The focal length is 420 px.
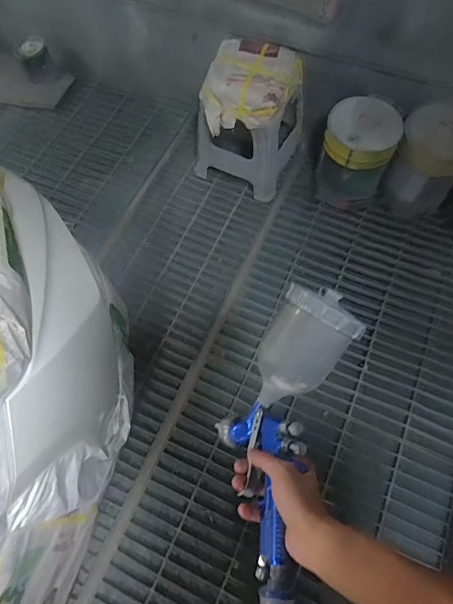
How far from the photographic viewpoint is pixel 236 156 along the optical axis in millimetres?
1580

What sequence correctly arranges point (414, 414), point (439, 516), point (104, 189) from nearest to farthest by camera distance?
point (439, 516) < point (414, 414) < point (104, 189)

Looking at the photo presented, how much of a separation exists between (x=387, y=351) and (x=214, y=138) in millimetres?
1007

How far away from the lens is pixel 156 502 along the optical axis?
1306 millimetres

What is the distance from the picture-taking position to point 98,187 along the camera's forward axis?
1.79 meters

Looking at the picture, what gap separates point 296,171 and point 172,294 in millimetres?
713

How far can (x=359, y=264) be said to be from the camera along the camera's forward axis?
1.63 metres

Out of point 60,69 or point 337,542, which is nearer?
point 337,542

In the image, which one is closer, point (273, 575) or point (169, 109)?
point (273, 575)

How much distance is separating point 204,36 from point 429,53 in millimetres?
858

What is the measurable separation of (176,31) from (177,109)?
312 millimetres

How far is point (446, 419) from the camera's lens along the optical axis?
1.37 metres

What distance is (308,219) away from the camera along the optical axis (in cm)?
166.5

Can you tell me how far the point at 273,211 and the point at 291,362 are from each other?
127.3 cm

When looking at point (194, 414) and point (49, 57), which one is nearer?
point (194, 414)

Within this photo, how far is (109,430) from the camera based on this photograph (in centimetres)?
97.0

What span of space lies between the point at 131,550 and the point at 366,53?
1.79 metres

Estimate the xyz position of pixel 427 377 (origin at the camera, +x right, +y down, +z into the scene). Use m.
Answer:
(0.684, 0.256, 1.419)

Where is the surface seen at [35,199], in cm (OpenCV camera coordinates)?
(-44.3, -23.8, 96.8)

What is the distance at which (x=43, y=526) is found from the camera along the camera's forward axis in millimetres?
810

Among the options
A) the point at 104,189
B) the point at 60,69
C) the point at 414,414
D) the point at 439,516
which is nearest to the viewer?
the point at 439,516

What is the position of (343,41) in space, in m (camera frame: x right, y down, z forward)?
(0.398, -0.886, 1.418)

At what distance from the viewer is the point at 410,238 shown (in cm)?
162.5
